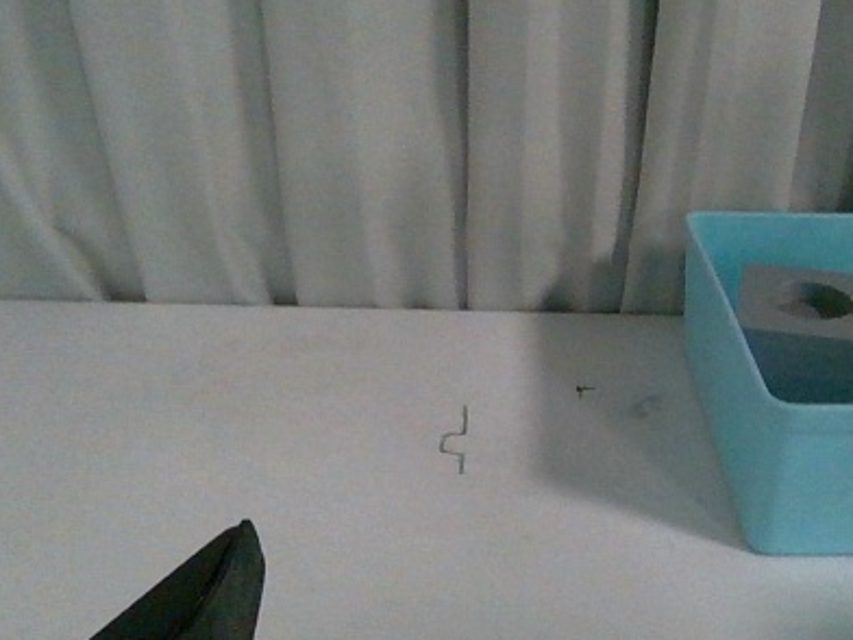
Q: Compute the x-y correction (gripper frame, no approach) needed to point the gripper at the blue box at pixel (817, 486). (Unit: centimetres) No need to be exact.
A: 14 centimetres to the right and 20 centimetres down
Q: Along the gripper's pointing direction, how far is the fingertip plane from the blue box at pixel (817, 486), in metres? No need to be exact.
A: Approx. 0.26 metres
